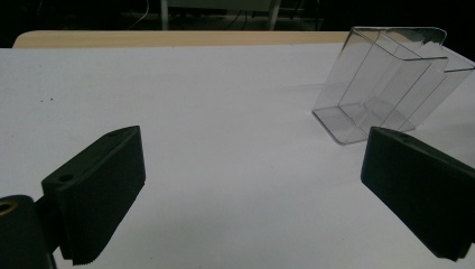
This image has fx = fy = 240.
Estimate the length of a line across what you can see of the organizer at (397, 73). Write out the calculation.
True size ≈ 15.9 cm
Opposite edges: (330, 132), (433, 28)
Size in the image = √((433 − 330)² + (132 − 28)²) = 146 px
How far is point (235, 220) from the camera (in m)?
0.185
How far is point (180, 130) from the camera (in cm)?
24.0
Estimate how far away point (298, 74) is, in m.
0.352
